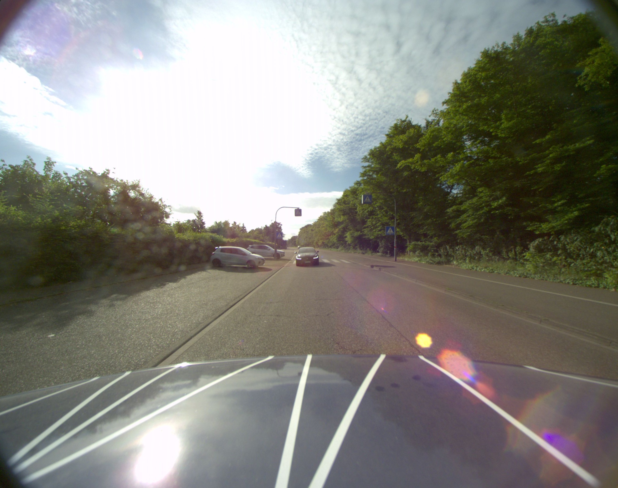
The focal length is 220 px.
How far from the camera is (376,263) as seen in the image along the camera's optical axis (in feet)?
60.4

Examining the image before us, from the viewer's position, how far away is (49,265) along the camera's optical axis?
7355 millimetres

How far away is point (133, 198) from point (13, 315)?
1361 centimetres

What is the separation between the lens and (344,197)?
130 feet

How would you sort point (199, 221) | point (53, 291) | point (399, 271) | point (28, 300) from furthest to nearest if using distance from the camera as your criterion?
1. point (199, 221)
2. point (399, 271)
3. point (53, 291)
4. point (28, 300)

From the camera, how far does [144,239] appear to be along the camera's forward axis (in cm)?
1174

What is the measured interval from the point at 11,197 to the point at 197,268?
384 inches

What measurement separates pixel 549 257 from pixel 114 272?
19.3m

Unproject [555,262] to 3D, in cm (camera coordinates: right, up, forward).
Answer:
(1061, -69, 937)

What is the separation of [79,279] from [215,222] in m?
26.8

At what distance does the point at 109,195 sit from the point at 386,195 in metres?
23.7

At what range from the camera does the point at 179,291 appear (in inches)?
319

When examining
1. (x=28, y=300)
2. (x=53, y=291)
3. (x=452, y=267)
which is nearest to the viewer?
(x=28, y=300)

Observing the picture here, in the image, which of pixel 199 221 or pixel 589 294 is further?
pixel 199 221

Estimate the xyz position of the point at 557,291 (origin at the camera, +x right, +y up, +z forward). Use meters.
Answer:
(8.16, -1.47, 7.17)

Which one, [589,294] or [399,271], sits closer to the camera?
[589,294]

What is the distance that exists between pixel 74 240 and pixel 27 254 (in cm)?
137

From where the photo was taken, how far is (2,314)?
5137 mm

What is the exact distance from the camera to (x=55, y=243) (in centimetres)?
741

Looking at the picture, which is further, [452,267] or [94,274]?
[452,267]

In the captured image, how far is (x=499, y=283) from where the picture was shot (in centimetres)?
867

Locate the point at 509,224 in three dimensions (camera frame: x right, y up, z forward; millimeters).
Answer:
(11069, 1196, 12071)

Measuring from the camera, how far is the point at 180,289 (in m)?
8.34
